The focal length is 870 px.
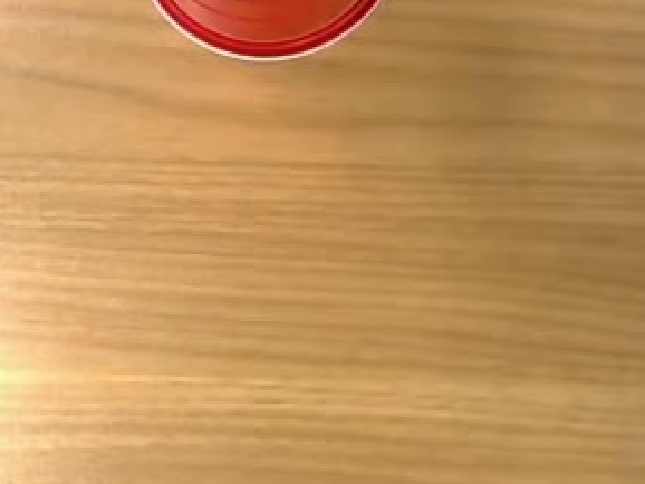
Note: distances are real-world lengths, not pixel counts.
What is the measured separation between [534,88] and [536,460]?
12.8 centimetres

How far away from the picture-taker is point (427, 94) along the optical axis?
305mm

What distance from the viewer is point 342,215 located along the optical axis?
305 mm

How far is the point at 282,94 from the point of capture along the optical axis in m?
0.303

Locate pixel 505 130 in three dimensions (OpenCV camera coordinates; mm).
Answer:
(63, -39, 307)

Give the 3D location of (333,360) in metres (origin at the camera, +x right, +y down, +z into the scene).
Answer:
(0.003, 0.040, 0.305)

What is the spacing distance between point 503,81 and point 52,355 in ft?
0.605

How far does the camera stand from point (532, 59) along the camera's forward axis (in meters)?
0.307

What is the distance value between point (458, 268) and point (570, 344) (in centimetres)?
4.6

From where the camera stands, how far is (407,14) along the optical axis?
304mm

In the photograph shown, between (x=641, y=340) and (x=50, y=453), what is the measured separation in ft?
0.679

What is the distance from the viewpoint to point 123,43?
0.299 metres

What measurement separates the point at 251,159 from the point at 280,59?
0.120ft

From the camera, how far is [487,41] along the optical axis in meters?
0.306

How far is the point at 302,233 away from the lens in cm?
30.4

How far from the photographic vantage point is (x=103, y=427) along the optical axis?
0.302m

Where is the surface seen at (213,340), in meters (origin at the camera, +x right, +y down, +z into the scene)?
(-0.038, 0.034, 0.303)
